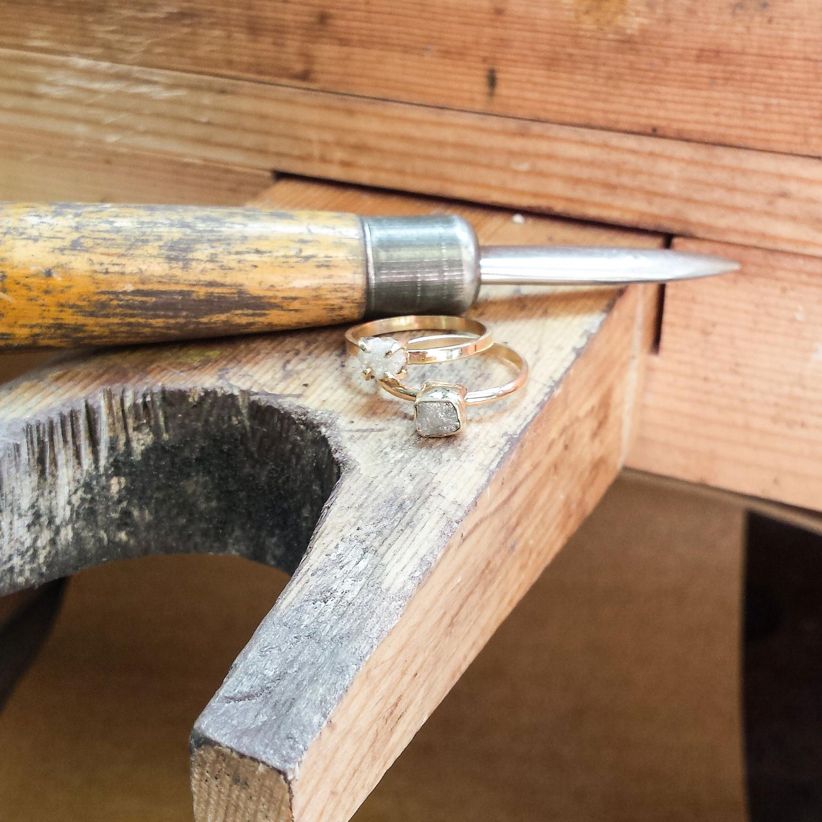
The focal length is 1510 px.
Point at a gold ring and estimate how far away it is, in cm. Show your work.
Position in the image: (455, 397)
Opposite edges: (413, 412), (527, 369)
Apparent size = sqrt((527 - 413)^2 + (412 - 369)^2) = 122 px
Real size ≈ 1.7 cm
Depth = focal length * real size / apparent size = 1510 * 1.7 / 122 = 21.0 cm
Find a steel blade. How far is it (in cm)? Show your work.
Position in the image: (593, 265)
Opposite edges: (479, 263), (738, 265)
Apparent size = sqrt((738 - 479)^2 + (265 - 263)^2) = 259 px
Real size ≈ 4.1 cm
Depth = focal length * real size / apparent size = 1510 * 4.1 / 259 = 23.9 cm
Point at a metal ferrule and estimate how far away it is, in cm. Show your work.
Position in the image: (420, 265)
Opposite edges: (367, 263), (478, 266)
Apparent size = sqrt((478 - 367)^2 + (266 - 263)^2) = 111 px
Real size ≈ 1.7 cm
Depth = focal length * real size / apparent size = 1510 * 1.7 / 111 = 23.1 cm
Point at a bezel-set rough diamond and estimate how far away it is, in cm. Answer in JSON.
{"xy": [440, 409], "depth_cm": 20.6}
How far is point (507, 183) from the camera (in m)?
0.266
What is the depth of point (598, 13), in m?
0.244
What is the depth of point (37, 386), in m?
0.221
